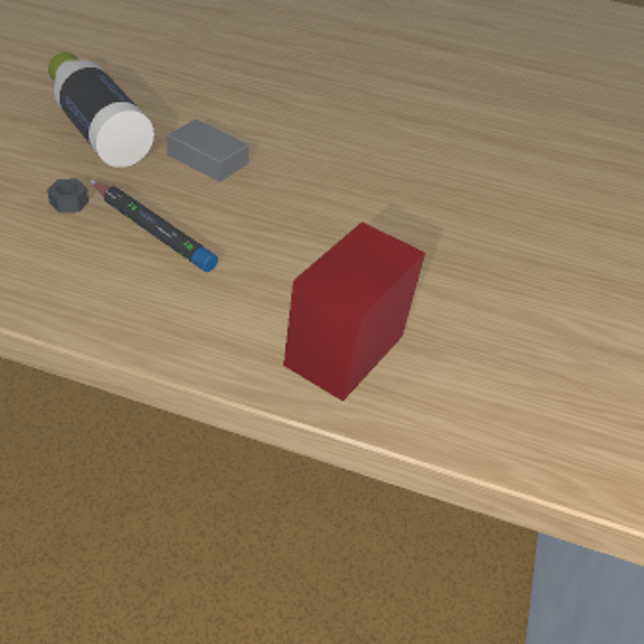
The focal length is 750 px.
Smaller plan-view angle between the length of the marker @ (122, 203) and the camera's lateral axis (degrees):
40
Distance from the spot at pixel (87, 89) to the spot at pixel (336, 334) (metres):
0.329
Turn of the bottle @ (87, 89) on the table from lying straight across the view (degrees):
55
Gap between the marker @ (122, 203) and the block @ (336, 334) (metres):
0.093
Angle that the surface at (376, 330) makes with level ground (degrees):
90
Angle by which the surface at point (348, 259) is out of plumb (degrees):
90
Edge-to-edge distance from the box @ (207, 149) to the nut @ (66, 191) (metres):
0.088
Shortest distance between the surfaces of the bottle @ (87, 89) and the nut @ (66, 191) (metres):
0.032
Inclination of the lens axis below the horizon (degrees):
44
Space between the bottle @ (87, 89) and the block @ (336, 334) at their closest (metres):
0.227
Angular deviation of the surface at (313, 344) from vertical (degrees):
0
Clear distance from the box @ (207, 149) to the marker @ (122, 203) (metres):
0.071
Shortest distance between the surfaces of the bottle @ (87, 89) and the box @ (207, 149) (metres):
0.012
